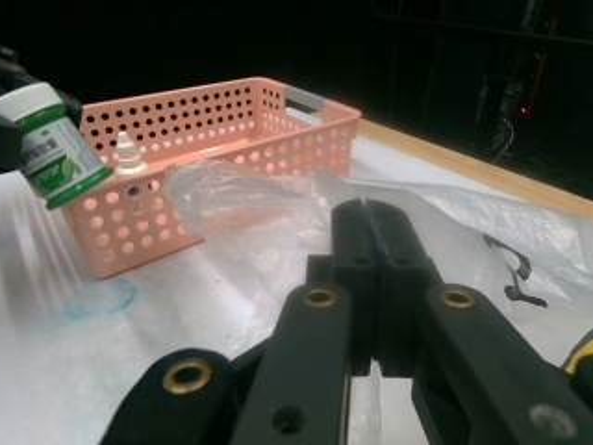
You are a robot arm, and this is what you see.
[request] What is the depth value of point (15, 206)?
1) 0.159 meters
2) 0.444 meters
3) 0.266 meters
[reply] 2
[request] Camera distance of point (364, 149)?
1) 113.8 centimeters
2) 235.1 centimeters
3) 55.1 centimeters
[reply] 3
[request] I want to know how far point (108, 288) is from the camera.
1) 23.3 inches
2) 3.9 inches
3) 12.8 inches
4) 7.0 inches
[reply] 3
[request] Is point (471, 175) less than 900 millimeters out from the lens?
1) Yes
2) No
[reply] 1
